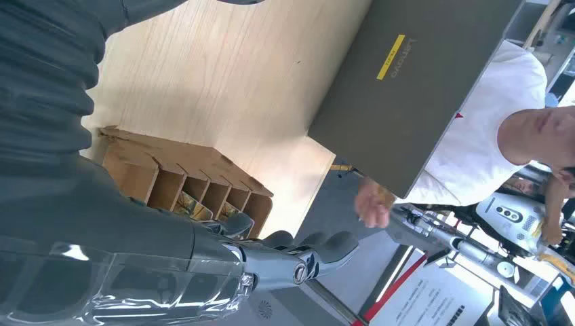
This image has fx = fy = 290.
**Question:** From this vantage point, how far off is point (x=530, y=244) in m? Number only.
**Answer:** 1.78

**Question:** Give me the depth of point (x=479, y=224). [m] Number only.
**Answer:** 1.98

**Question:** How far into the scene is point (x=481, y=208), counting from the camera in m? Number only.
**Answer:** 1.93

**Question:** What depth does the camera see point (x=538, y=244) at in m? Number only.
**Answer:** 1.79

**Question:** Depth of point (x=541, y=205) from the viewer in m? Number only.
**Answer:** 1.80

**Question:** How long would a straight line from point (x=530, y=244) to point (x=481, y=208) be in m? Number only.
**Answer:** 0.32

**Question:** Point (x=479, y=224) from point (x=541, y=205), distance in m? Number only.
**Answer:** 0.36

